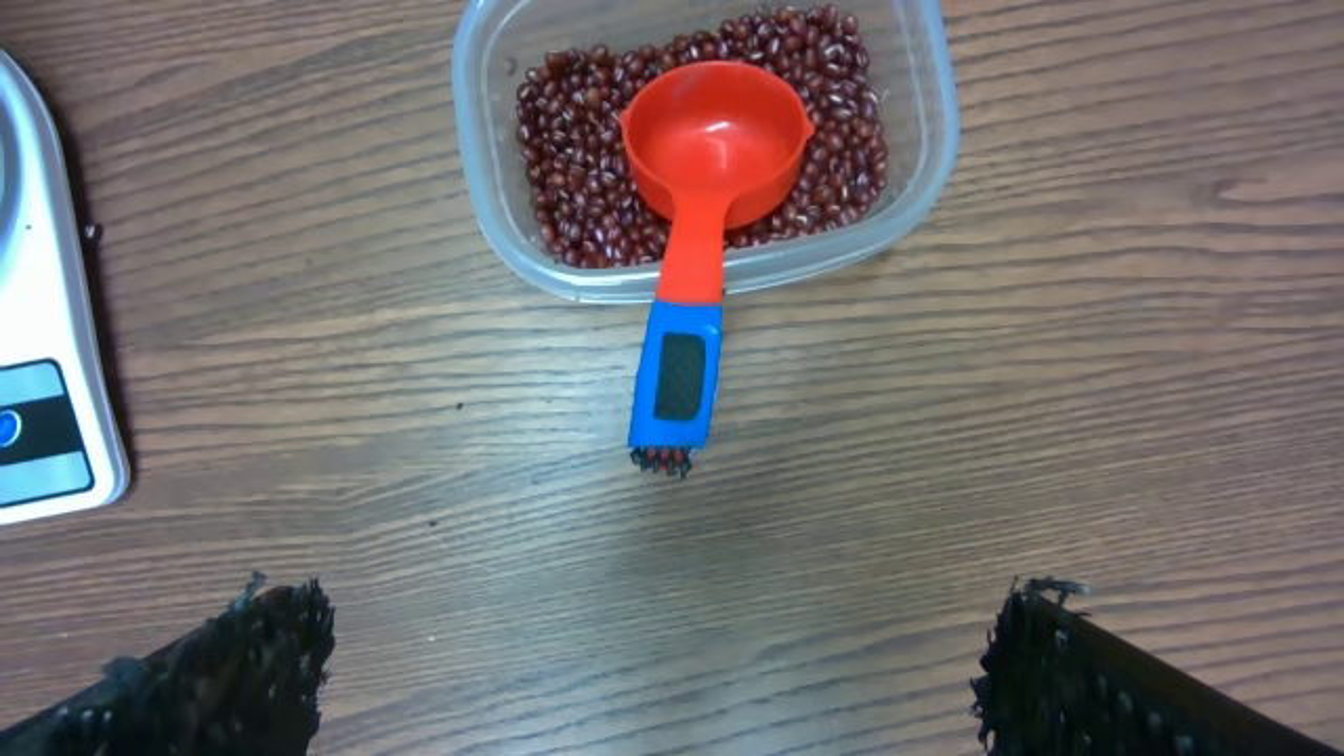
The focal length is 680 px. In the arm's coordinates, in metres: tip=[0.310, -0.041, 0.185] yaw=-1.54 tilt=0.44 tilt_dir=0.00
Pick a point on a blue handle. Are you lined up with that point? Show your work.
Blue handle: pixel (679, 383)
Spot straight below the gripper: (662, 460)
Error right in the image ≈ 0.004 m
Error up in the image ≈ 0.033 m
Image right, in the arm's axes = (cos(yaw), sin(yaw)) = (cos(-1.54), sin(-1.54)) = (0.031, -1.000)
Image up, in the arm's axes = (-sin(yaw), cos(yaw)) = (1.000, 0.031)
Move = error right × image right + error up × image up = 0.004 × (0.031, -1.000) + 0.033 × (1.000, 0.031) = (0.033, -0.003) m
New position = tip + move = (0.310, -0.041) + (0.033, -0.003) = (0.343, -0.044) m
Distance to move = √(0.033² + (-0.003)²) = 0.033 m
Lined up (within 0.02 m)? 0.033 ≥ 0.02, so no
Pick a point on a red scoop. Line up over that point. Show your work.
Red scoop: pixel (715, 131)
Spot straight below the gripper: (662, 460)
Error right in the image ≈ 0.019 m
Error up in the image ≈ 0.130 m
Image right, in the arm's axes = (cos(yaw), sin(yaw)) = (cos(-1.54), sin(-1.54)) = (0.031, -1.000)
Image up, in the arm's axes = (-sin(yaw), cos(yaw)) = (1.000, 0.031)
Move = error right × image right + error up × image up = 0.019 × (0.031, -1.000) + 0.130 × (1.000, 0.031) = (0.131, -0.015) m
New position = tip + move = (0.310, -0.041) + (0.131, -0.015) = (0.441, -0.056) m
Distance to move = √(0.131² + (-0.015)²) = 0.132 m
Lined up before the move (within 0.02 m)? 0.132 ≥ 0.02, so no
